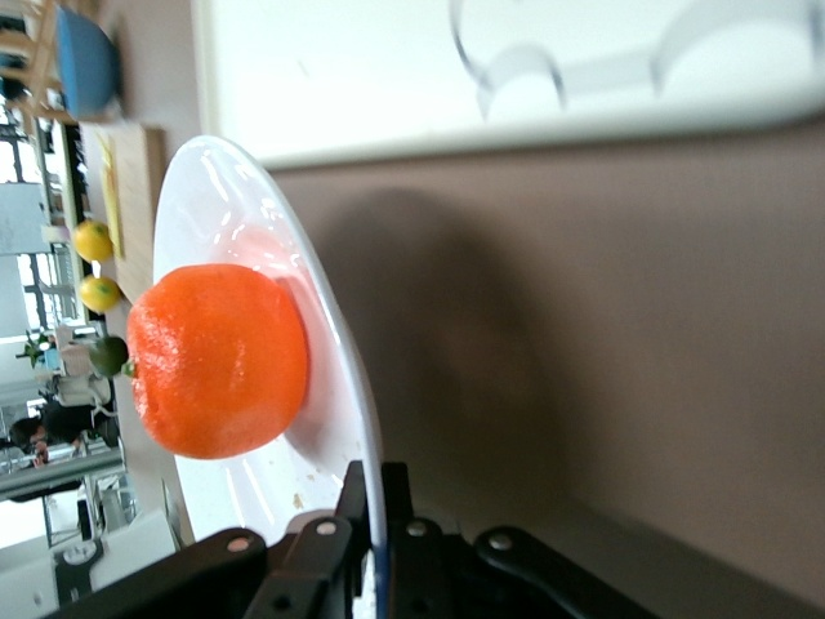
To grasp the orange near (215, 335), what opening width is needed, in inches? 2.4
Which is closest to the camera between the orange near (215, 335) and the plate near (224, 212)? orange
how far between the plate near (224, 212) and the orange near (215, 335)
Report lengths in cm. 6.5
